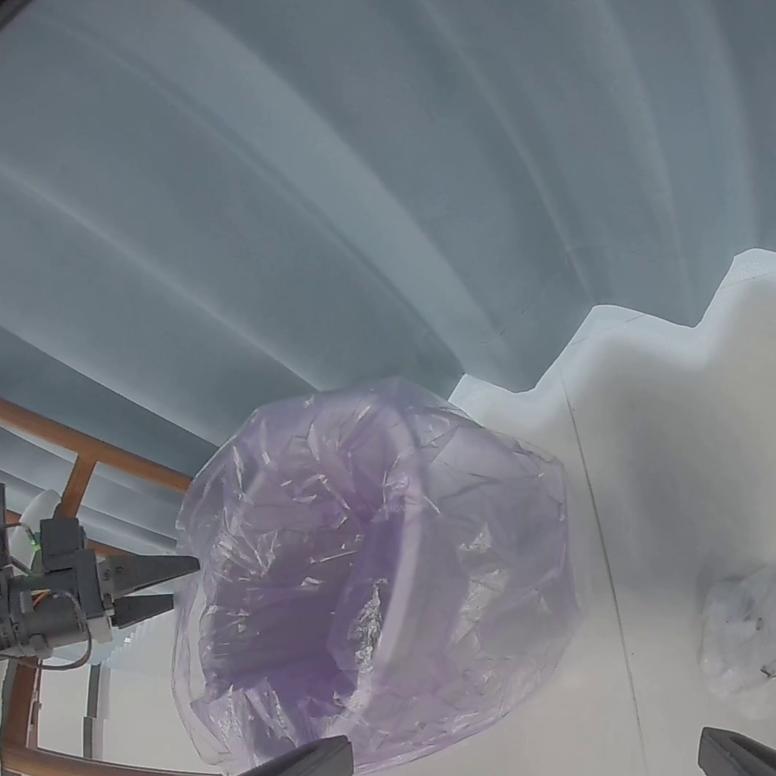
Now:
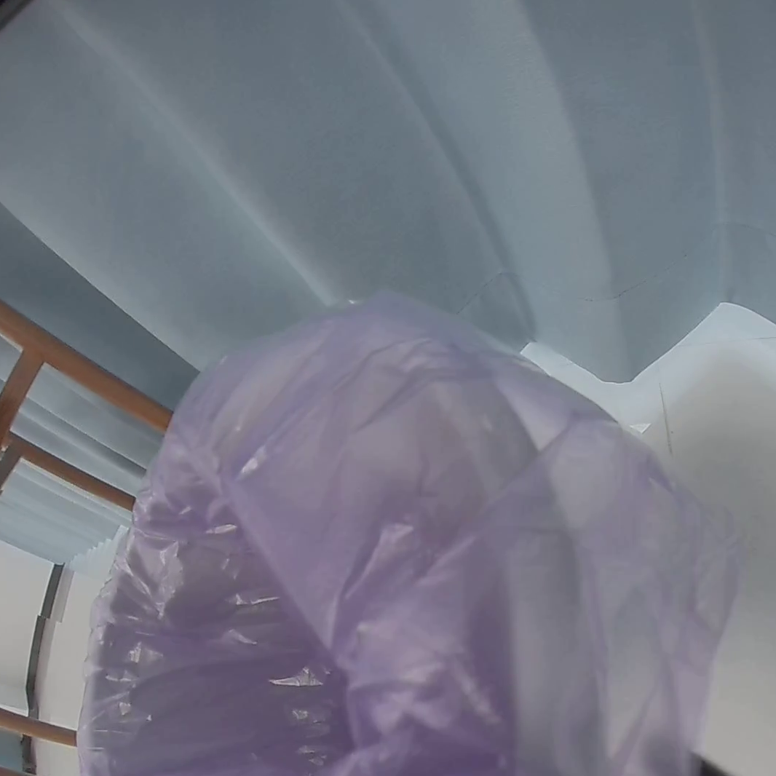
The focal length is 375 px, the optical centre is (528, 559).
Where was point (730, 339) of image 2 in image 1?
[610, 329]
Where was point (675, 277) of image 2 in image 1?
[539, 305]
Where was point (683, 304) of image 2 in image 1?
[554, 320]
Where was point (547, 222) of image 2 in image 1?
[442, 297]
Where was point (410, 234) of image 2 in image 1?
[357, 327]
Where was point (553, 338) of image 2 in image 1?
[473, 370]
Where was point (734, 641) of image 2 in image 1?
[640, 541]
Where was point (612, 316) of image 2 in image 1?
[504, 346]
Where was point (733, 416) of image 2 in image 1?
[614, 387]
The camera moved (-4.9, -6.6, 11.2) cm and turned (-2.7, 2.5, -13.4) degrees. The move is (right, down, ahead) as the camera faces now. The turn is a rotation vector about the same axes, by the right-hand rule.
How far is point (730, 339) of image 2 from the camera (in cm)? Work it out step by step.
In image 1: (610, 329)
Lens distortion: too large to triangulate
Depth by eye: about 31.1 cm
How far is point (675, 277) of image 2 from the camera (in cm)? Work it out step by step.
In image 1: (539, 305)
Lens distortion: too large to triangulate
Depth by eye: about 22.8 cm
